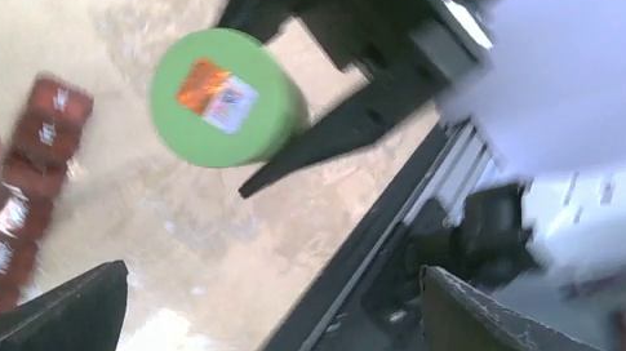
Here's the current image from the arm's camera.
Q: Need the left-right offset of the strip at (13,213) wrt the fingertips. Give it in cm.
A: left: 16.2 centimeters
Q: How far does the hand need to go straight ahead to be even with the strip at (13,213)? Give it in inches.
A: about 4.3 inches
